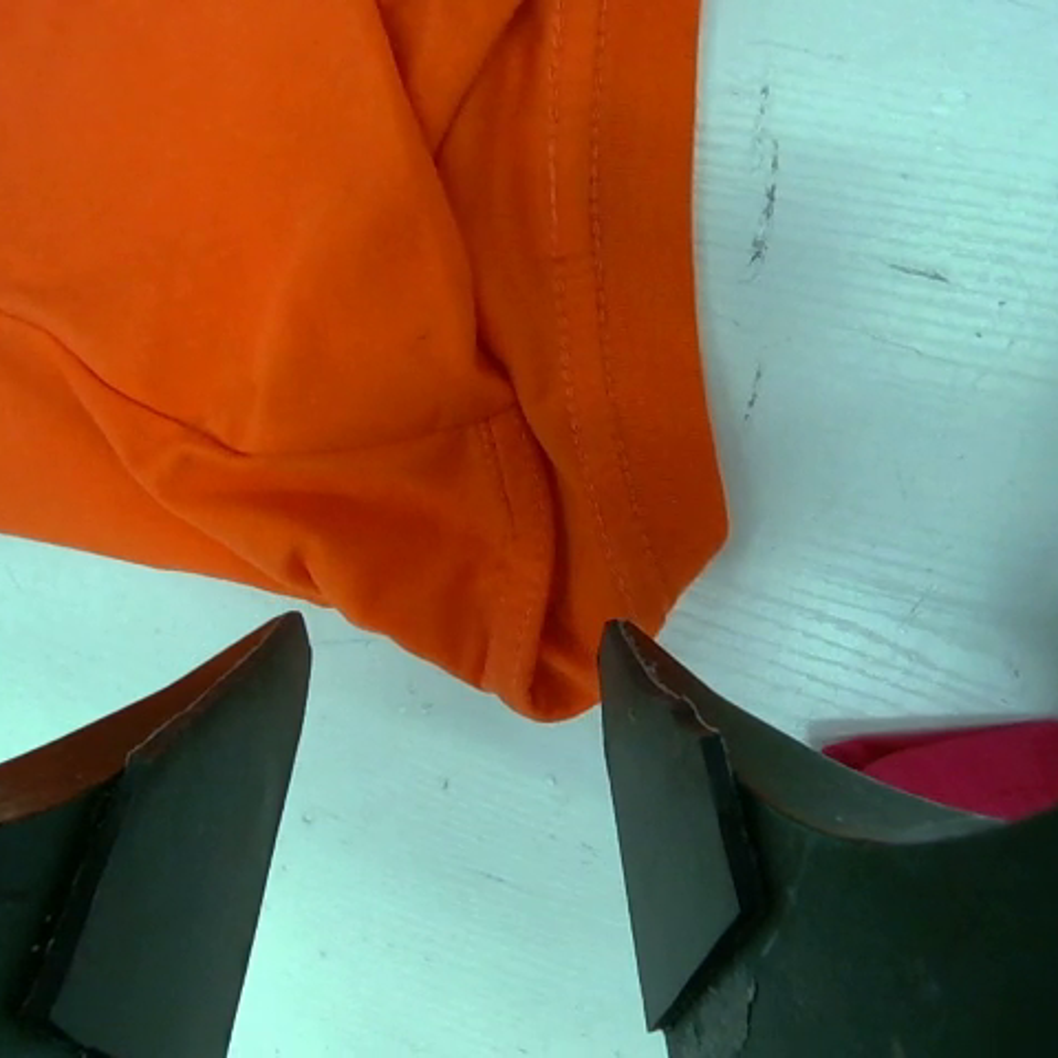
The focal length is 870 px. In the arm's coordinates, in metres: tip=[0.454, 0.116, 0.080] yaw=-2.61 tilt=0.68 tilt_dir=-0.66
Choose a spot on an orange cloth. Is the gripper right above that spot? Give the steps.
Orange cloth: pixel (298, 298)
Going straight down, the gripper lands at: (522, 561)
Error right in the image ≈ -0.047 m
Error up in the image ≈ 0.057 m
Image right, in the arm's axes = (cos(yaw), sin(yaw)) = (cos(-2.61), sin(-2.61)) = (-0.862, -0.507)
Image up, in the arm's axes = (-sin(yaw), cos(yaw)) = (0.507, -0.862)
Move = error right × image right + error up × image up = -0.047 × (-0.862, -0.507) + 0.057 × (0.507, -0.862) = (0.069, -0.025) m
Target = tip + move = (0.454, 0.116) + (0.069, -0.025) = (0.523, 0.091) m
Length of the move = √(0.069² + (-0.025)²) = 0.073 m
Lined up (within 0.02 m)? 0.073 ≥ 0.02, so no
